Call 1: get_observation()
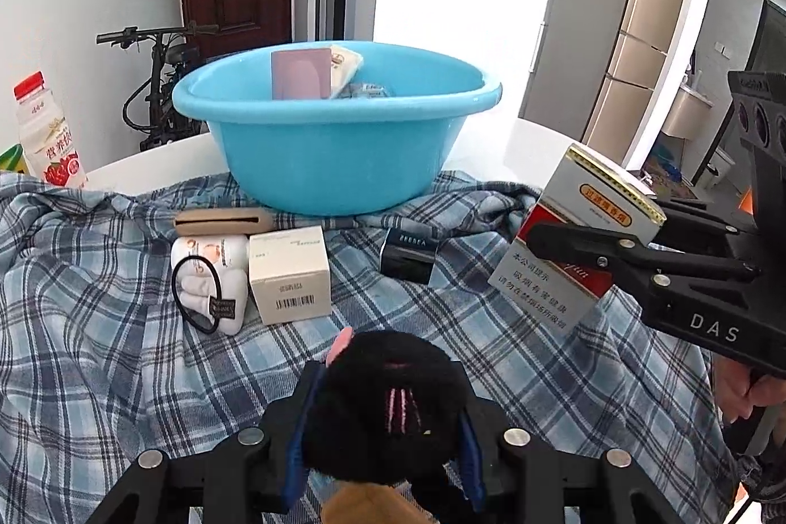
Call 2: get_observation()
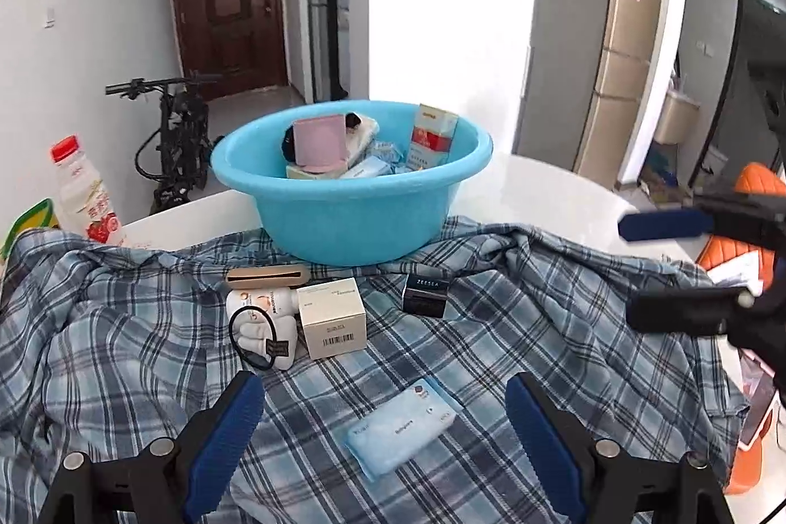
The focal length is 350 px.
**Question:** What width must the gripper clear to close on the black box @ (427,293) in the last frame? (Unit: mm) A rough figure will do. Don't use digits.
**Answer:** Forty millimetres.

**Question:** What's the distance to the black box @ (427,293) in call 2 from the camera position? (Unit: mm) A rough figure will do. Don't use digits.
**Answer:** Three hundred fourteen millimetres.

